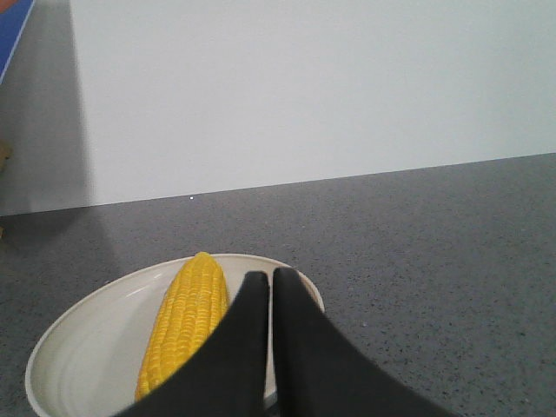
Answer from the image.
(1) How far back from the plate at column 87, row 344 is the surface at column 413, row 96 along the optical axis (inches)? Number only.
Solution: 13.1
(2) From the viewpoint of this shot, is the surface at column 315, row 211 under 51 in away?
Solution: yes
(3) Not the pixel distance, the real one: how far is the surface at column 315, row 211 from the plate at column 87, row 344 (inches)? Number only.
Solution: 12.0
